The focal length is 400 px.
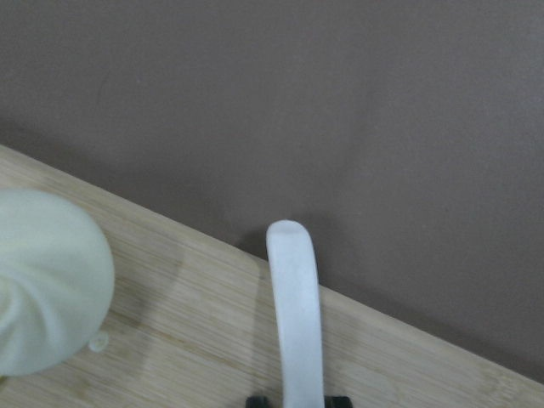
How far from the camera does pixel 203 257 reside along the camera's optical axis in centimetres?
14.0

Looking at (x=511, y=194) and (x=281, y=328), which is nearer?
(x=281, y=328)

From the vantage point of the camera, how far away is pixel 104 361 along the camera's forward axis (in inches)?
5.36

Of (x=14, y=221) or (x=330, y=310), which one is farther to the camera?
(x=330, y=310)

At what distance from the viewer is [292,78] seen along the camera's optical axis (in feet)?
0.50

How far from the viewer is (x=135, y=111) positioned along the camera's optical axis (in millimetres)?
150

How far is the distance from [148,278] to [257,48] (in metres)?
0.09

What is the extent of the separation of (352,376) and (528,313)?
78mm

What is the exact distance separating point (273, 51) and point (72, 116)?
0.261ft

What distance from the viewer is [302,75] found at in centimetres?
15.1

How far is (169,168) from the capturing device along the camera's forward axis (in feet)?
0.49

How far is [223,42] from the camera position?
5.90 inches

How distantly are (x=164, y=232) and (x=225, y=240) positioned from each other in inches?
0.92

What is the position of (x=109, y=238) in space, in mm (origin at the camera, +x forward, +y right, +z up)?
(138, -57, -11)

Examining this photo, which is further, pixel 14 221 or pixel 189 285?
pixel 189 285

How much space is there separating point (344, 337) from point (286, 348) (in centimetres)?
2.3

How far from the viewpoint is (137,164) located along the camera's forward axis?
0.15 metres

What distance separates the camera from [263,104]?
0.496 feet

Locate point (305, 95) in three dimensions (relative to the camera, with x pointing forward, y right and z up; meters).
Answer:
(0.151, 0.013, 0.042)

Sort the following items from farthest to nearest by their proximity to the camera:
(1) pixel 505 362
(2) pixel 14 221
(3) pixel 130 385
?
(1) pixel 505 362 → (3) pixel 130 385 → (2) pixel 14 221

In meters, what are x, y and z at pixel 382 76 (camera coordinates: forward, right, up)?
(0.152, 0.042, 0.050)

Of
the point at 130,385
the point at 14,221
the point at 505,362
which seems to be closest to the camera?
the point at 14,221
